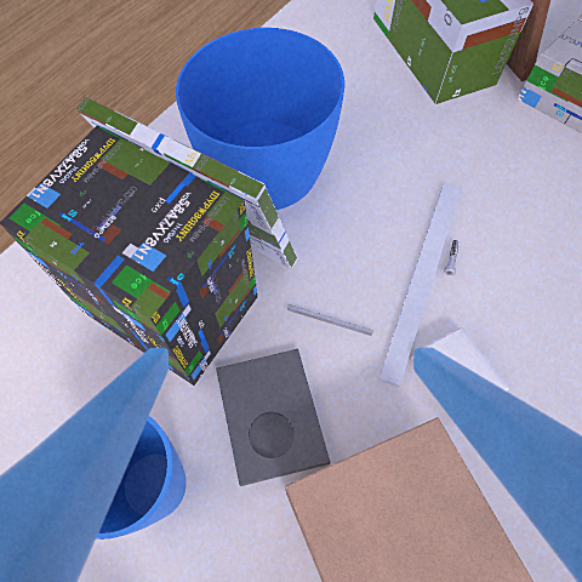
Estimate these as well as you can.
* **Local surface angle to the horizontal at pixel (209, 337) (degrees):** 90
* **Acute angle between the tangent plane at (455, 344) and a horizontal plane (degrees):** 0
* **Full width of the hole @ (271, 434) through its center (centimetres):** 2.8
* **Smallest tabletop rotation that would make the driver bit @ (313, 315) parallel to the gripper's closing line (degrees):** 20
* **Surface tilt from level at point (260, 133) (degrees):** 0
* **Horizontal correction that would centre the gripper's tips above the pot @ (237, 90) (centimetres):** 22.7
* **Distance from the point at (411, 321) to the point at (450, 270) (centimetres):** 4.9
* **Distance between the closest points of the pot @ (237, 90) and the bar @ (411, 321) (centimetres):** 9.0
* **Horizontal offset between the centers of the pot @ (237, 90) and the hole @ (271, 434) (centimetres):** 21.7
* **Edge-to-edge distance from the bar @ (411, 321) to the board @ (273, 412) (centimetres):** 4.6
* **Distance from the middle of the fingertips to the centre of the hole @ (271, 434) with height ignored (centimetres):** 1.5
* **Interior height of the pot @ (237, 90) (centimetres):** 7.9
